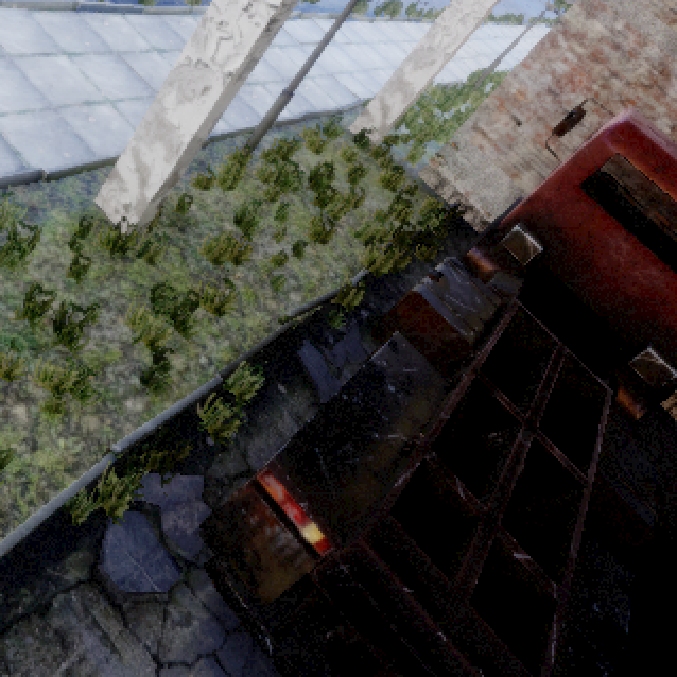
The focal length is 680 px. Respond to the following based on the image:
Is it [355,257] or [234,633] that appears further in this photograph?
[355,257]

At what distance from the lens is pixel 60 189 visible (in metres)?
7.02

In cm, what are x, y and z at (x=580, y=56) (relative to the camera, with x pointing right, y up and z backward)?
(414, 490, -1161)

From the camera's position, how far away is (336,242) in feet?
32.8

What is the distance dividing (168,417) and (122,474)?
0.65 metres

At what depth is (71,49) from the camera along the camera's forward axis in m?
8.74

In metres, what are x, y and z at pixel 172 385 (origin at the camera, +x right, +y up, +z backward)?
(-1.60, -0.41, -6.51)

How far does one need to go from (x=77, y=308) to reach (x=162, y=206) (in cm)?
223

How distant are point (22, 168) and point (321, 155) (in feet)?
19.1

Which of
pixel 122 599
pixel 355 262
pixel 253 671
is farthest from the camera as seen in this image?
pixel 355 262

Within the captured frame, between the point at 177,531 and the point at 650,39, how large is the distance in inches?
416

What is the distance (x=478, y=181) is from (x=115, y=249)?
27.2 ft

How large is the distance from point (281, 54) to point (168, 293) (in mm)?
8315

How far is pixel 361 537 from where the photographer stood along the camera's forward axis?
4.57m

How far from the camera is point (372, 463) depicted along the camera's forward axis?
5386 millimetres

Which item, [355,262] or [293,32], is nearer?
[355,262]

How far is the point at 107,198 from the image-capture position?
7.16 m

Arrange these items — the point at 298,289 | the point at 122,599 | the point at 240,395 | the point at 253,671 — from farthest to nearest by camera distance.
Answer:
the point at 298,289
the point at 240,395
the point at 253,671
the point at 122,599

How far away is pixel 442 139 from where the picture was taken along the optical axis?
15.5 metres

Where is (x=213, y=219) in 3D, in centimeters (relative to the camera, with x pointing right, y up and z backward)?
(-162, 154, -845)

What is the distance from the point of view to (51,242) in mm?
6515

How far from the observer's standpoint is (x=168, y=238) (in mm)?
7691

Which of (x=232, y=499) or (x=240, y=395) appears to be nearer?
(x=232, y=499)
